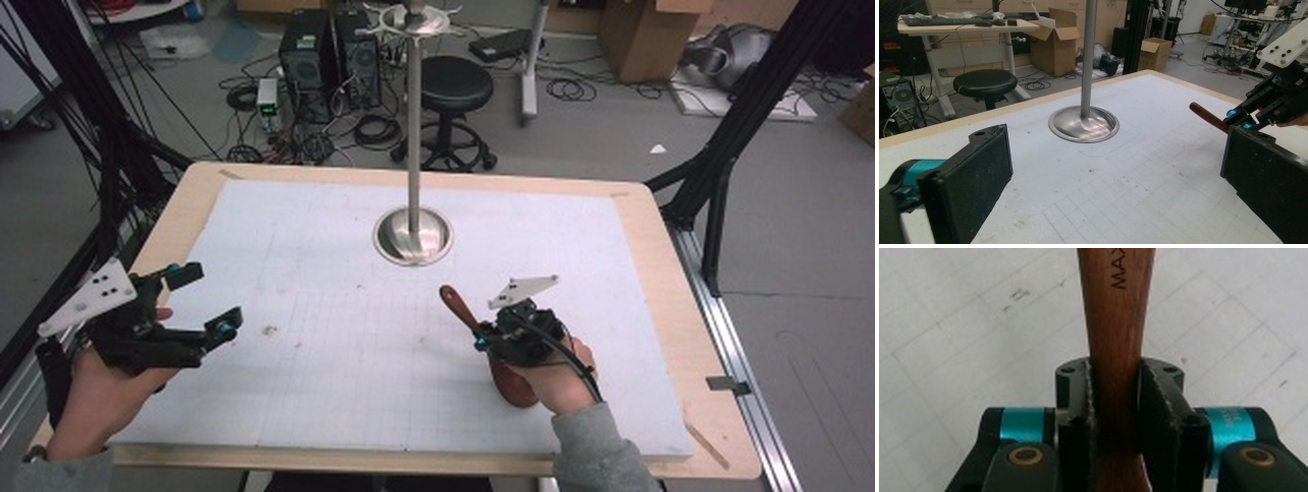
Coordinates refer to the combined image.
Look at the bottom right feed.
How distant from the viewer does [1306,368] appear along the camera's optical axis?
0.605 feet

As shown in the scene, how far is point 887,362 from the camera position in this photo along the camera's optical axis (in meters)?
0.176

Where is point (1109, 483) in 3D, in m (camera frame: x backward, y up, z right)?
(-0.097, -0.028, 0.004)

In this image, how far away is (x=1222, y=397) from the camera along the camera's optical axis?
0.580 feet

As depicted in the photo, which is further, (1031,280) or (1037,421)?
(1031,280)

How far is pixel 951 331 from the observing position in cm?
18.4

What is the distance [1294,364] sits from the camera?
0.185m

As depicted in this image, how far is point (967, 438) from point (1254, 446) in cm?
12.4

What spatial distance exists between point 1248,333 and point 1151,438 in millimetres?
119

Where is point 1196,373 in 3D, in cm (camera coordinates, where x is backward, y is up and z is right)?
(-18.1, -0.2, 4.6)

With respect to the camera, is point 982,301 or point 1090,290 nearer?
point 1090,290

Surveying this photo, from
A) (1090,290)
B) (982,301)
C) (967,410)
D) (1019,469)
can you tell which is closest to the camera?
(1019,469)

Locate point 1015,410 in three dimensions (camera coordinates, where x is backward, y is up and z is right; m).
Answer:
(-0.087, -0.009, -0.017)

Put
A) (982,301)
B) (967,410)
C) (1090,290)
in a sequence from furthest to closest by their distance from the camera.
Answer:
(982,301)
(967,410)
(1090,290)

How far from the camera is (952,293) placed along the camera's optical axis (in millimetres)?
192

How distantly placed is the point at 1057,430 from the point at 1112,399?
26 mm

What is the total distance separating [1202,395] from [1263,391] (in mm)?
27

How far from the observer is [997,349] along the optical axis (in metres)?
0.181

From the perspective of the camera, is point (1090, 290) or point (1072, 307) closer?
point (1090, 290)

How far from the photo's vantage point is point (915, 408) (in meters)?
0.168

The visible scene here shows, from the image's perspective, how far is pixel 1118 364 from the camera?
95 millimetres

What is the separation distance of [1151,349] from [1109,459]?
3.65 inches

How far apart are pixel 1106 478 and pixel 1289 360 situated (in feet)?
0.415
